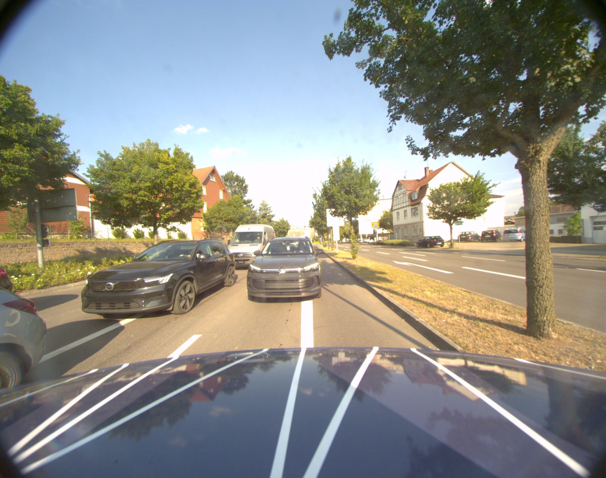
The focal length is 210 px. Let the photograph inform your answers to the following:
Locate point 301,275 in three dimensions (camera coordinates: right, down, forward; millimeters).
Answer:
(-56, 755, 4671)

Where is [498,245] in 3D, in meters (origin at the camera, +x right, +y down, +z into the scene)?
(21.02, 0.41, 23.03)

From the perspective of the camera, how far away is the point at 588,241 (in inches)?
852

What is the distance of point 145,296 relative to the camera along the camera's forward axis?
3.89m

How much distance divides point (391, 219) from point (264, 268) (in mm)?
49835

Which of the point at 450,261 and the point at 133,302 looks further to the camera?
the point at 450,261

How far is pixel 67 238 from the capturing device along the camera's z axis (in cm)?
1884

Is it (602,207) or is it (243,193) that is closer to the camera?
(602,207)

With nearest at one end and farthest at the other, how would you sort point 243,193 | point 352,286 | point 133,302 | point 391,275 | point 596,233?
point 133,302, point 352,286, point 391,275, point 596,233, point 243,193

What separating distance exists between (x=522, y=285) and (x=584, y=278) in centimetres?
303

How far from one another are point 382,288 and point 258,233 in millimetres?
7926

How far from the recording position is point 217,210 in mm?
24957

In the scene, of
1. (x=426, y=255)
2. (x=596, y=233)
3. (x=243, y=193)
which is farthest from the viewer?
(x=243, y=193)

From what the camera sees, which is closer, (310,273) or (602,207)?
(310,273)

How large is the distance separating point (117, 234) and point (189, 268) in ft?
79.0

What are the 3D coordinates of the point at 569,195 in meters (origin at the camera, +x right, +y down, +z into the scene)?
(14.88, -2.54, 11.92)

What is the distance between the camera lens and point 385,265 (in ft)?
40.3

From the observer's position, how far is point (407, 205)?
37457mm

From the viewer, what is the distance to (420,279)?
7.60 m

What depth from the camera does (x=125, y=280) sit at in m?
3.97

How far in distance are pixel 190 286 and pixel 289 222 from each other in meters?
46.3

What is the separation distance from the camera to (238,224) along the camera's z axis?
26228mm

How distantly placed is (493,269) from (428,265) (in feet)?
8.84
